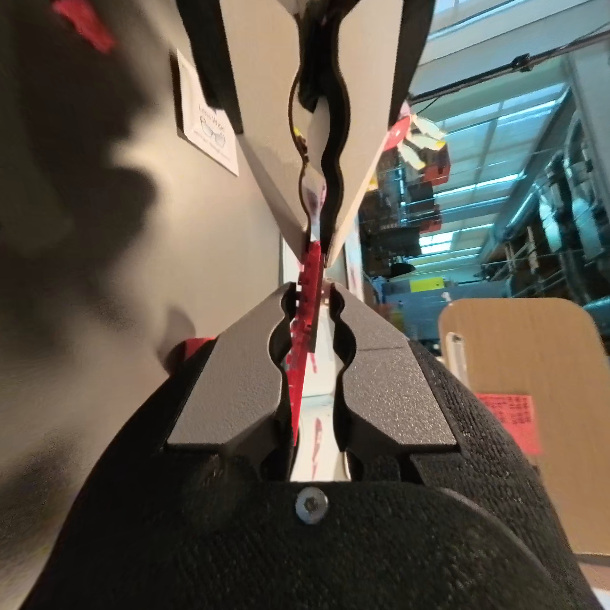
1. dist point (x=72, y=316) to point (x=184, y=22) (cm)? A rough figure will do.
10 centimeters.
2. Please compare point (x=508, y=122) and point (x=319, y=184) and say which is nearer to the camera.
Point (x=319, y=184).
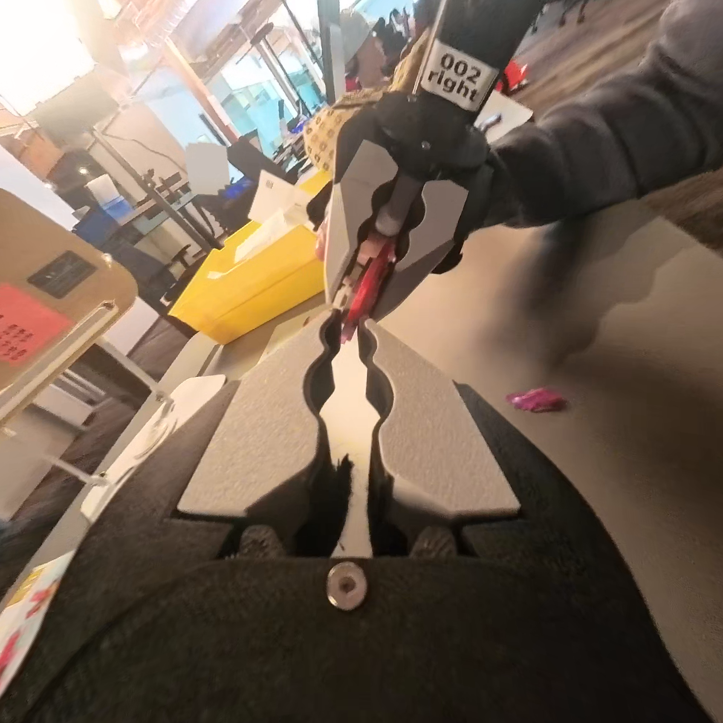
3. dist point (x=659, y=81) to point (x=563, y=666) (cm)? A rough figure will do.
37 centimeters.
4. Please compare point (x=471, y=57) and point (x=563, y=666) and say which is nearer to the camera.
Point (x=563, y=666).
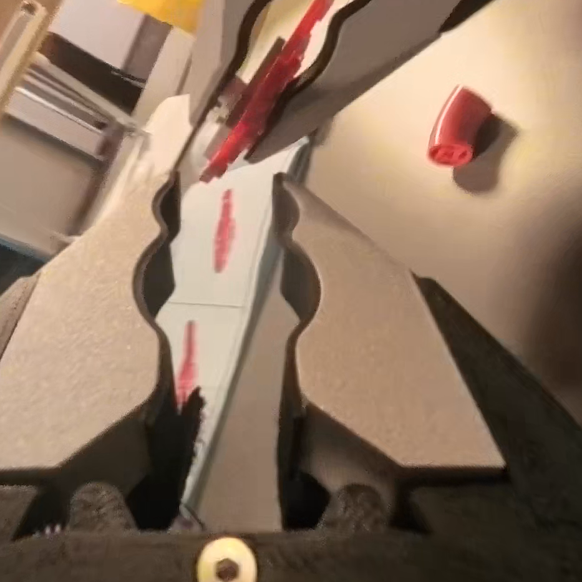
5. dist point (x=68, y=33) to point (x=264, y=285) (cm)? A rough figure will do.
493 centimeters.
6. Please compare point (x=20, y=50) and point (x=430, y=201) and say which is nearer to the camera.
Point (x=430, y=201).
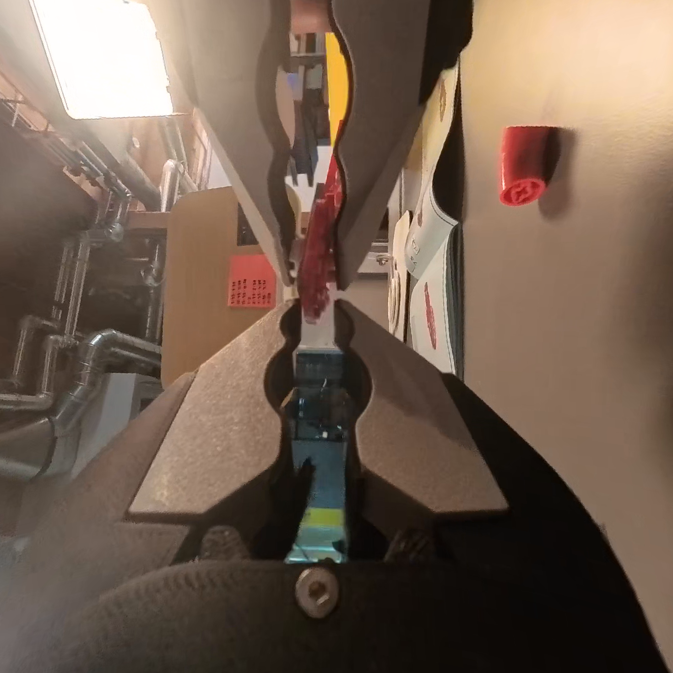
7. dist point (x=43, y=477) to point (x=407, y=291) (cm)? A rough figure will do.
345 centimeters.
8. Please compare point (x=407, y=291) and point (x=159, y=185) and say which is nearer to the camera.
Point (x=407, y=291).
